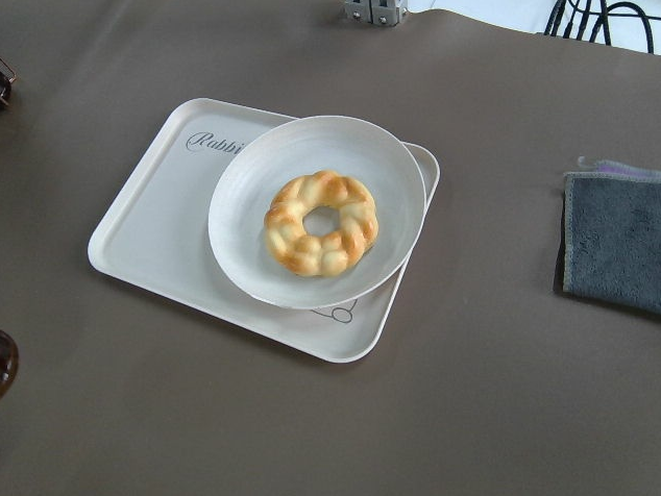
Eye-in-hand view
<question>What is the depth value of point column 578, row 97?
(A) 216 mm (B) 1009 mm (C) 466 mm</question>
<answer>C</answer>
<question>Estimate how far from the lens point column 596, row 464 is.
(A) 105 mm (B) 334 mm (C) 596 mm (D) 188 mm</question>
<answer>B</answer>
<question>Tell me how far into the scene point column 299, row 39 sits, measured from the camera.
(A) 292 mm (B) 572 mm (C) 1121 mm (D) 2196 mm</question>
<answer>B</answer>
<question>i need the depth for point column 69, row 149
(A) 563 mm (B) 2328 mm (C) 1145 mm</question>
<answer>A</answer>
